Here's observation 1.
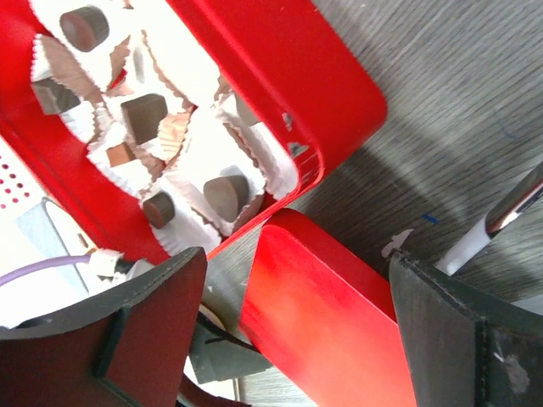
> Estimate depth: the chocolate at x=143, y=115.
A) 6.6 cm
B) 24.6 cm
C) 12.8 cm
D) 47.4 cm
B
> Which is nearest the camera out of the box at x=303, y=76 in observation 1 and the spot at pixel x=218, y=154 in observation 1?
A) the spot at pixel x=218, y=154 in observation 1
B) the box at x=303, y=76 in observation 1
B
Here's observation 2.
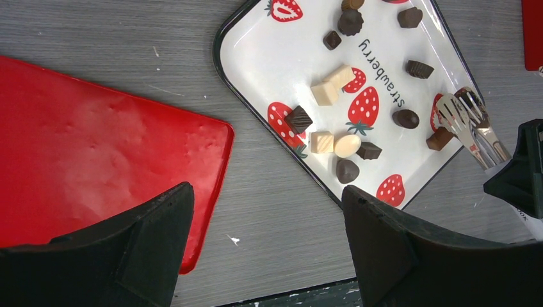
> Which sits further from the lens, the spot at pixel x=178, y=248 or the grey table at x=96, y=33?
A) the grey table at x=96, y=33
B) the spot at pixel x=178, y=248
A
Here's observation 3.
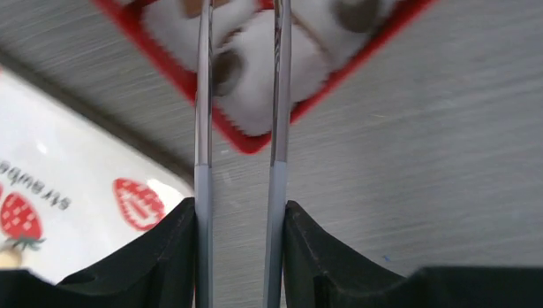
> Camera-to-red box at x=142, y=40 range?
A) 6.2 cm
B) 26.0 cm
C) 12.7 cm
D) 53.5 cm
B
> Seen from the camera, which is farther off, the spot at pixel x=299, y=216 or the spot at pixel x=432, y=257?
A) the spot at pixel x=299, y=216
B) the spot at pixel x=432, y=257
B
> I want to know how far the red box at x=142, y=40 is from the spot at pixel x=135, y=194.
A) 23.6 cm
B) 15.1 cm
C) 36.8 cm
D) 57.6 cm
B
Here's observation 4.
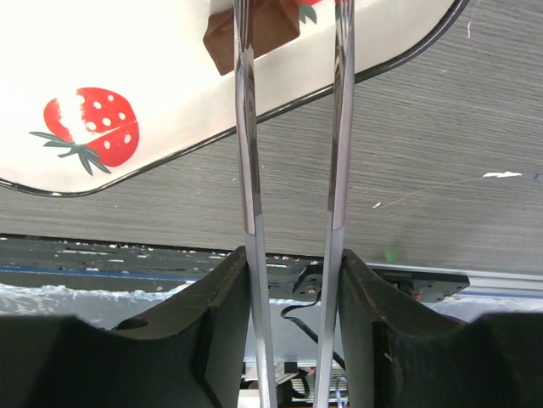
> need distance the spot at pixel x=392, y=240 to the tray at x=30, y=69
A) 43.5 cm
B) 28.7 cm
B
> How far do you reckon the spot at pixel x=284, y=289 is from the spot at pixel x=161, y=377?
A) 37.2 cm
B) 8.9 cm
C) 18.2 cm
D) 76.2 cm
A
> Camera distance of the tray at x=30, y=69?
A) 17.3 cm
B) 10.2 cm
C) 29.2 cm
A
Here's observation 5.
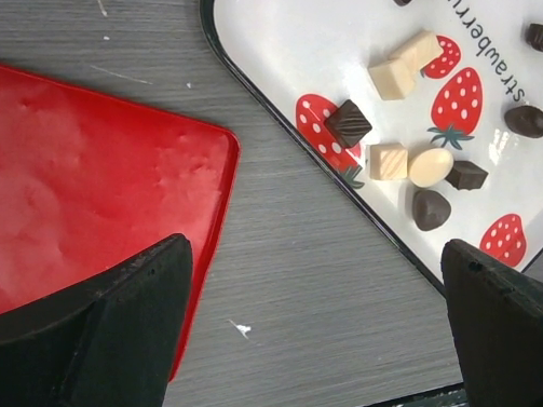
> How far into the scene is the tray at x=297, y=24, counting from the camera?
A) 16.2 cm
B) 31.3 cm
B
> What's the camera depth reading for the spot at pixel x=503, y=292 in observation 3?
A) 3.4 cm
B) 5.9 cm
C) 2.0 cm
A
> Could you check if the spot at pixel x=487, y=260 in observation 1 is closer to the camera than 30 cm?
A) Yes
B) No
A
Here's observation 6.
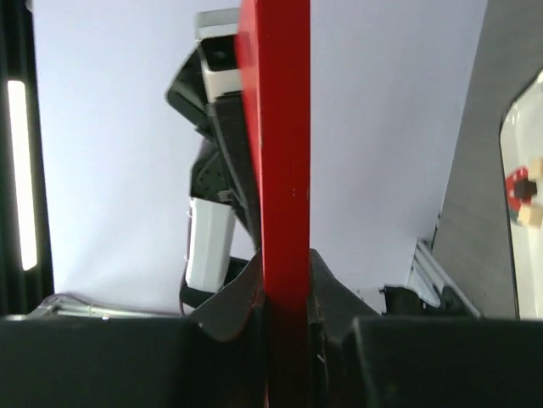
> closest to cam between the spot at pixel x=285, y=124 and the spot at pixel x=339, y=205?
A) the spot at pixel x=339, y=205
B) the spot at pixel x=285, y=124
B
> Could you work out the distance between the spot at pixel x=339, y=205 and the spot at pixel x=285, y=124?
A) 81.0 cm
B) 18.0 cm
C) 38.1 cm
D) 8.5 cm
A
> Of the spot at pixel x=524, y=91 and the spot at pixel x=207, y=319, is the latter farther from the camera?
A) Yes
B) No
B
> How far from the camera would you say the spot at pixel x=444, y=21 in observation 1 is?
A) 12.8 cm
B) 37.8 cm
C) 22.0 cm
A
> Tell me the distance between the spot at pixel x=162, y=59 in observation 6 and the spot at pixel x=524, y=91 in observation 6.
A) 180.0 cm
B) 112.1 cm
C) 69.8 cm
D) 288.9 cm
C
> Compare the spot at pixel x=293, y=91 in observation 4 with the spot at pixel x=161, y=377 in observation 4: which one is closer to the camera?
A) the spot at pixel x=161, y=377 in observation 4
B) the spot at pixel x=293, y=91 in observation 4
A
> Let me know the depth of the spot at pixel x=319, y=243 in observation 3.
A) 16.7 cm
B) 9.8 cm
B
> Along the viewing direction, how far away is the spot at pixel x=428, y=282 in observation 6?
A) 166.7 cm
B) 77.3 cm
B
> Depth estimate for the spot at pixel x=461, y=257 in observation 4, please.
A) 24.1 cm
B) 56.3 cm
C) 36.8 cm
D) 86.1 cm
C
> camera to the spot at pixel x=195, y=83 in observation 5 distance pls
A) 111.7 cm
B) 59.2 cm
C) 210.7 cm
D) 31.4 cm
D
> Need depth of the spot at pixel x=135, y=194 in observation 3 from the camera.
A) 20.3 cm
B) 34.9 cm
B
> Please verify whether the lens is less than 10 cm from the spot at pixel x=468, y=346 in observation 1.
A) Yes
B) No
A
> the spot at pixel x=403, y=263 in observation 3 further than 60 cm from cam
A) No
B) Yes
A
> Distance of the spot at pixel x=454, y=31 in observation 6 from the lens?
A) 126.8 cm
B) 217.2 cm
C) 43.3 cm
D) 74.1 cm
D
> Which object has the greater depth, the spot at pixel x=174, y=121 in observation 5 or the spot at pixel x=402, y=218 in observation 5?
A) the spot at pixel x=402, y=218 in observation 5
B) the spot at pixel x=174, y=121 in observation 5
A
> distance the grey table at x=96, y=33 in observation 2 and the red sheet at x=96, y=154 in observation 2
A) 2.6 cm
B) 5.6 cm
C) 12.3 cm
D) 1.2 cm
C
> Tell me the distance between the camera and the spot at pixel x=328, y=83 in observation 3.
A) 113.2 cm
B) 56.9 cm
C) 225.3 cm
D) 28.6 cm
D
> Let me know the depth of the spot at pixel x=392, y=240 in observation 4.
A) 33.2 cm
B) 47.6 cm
A
